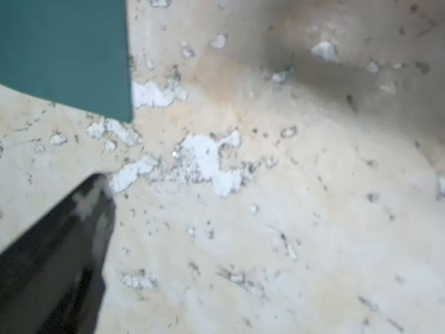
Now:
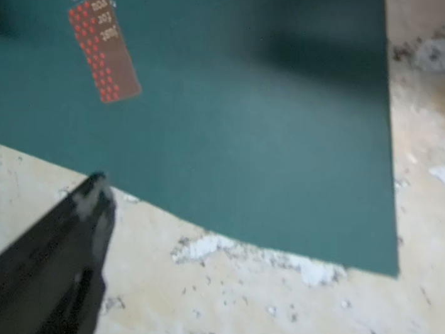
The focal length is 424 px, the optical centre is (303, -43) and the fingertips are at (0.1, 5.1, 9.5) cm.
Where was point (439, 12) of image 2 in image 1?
out of view
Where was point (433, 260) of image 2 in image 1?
[325, 140]
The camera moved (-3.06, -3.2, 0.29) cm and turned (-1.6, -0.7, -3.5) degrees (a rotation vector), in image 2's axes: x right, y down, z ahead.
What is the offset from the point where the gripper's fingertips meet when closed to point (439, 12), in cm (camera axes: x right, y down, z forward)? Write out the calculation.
Match in image 1: out of view, so can't triangulate
Depth by eye ~ 10.2 cm
Right of the camera = (x - centre x) * depth / focal length = (439 - 303) * 10.2 / 424 = 3.3 cm
Down from the camera = (y - centre y) * depth / focal length = (12 - (-43)) * 10.2 / 424 = 1.3 cm
From the fingertips = (right, down, depth) - fingertips = (3.3, 1.3, 10.2) - (0.1, 5.1, 9.5) = (3.2, -3.8, 0.7) cm
Between the fingers? no
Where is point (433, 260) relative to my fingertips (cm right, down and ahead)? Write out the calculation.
Match in image 1: (325, 140)
Lens distortion: small
Corrected for the turn = (325, 140) rotated by (1.6, 0.7, 3.5) degrees = (319, 127)
Disparity in y = 127 - 260 = -133 px
Pixels from centre = 127 - (-43) = 170 px
Depth = (focal length * move down - pixels from centre * move ahead) / disparity = (424 * (-3.2) - 170 * 0.29) / (-133) = (-1356.8 - 49.3) / (-133) = -1406.1 / (-133) = 10.6 cm
Right of the camera ~ 3.2 cm
Down from the camera ~ 7.1 cm
From the fingertips = (right, down, depth) - fingertips = (3.2, 7.1, 10.6) - (0.1, 5.1, 9.5) = (3.1, 2.0, 1.1) cm
Between the fingers? no
